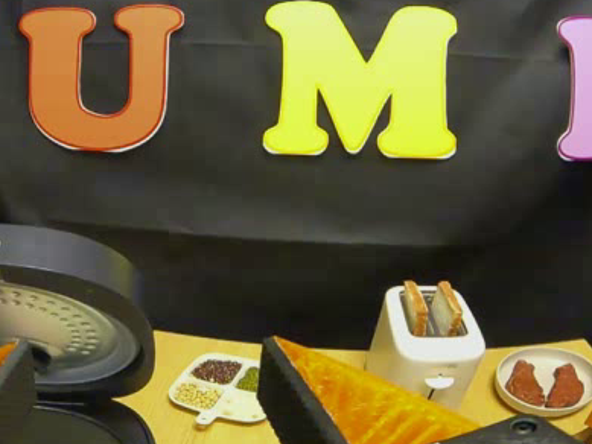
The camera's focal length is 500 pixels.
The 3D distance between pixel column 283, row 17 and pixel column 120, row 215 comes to 504 mm.
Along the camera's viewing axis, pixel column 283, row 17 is 781 mm out.
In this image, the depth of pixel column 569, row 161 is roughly 814 mm.
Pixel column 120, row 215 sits 850 mm from the camera.
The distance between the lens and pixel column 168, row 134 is 830 mm.
